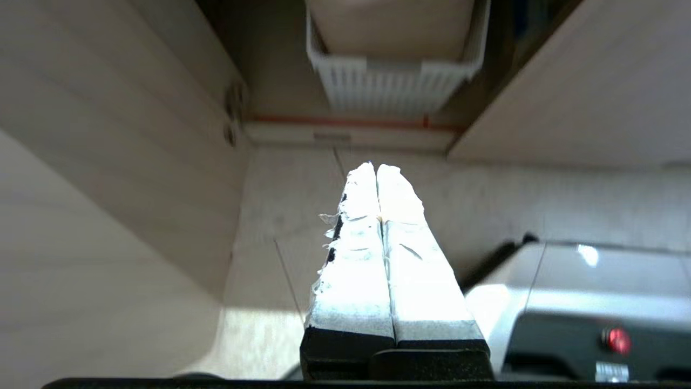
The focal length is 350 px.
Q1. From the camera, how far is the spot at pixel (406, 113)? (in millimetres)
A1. Around 683 millimetres

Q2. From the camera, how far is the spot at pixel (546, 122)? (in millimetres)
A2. Around 507 millimetres

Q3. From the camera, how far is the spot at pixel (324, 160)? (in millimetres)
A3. Around 761 millimetres

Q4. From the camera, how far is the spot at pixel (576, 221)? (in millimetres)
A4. Around 724 millimetres

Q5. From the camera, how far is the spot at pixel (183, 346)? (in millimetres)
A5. Around 537 millimetres

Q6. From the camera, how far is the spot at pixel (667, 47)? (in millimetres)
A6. Around 326 millimetres

